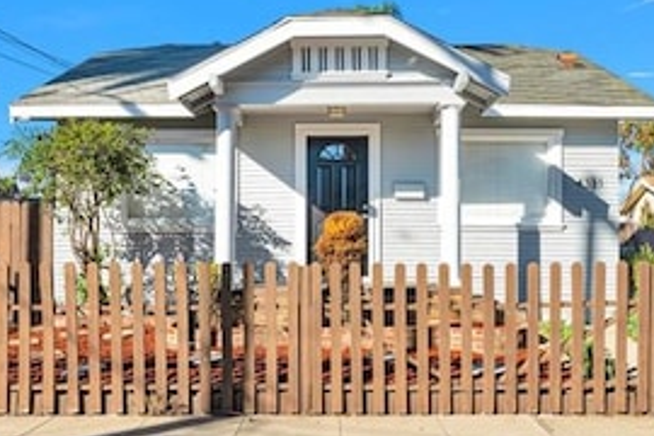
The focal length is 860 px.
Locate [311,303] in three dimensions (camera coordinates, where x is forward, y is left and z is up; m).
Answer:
(7.01, 0.12, -0.70)

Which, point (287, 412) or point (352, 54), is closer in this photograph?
point (287, 412)

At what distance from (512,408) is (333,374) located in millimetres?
1498

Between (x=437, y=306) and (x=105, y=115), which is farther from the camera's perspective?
(x=105, y=115)

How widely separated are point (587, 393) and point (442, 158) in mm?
5628

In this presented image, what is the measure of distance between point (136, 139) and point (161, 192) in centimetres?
109

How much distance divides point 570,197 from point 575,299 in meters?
7.14

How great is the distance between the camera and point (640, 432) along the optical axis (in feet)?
21.4

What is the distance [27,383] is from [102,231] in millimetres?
6652

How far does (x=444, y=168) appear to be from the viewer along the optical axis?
12.1 m

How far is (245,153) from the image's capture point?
13651mm

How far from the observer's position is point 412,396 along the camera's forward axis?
23.2 ft

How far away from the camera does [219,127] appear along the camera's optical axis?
39.8ft

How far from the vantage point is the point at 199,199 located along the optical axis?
1368 centimetres

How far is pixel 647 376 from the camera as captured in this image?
7009 millimetres

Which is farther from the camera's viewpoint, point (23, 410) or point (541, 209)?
point (541, 209)

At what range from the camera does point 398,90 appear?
38.9 feet

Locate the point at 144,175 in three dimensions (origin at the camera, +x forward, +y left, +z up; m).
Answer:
(12.99, 2.72, 0.63)

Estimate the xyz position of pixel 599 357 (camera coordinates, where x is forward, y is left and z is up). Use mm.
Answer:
(7009, -2248, -1146)

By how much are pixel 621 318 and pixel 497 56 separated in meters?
10.1

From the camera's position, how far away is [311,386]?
709cm
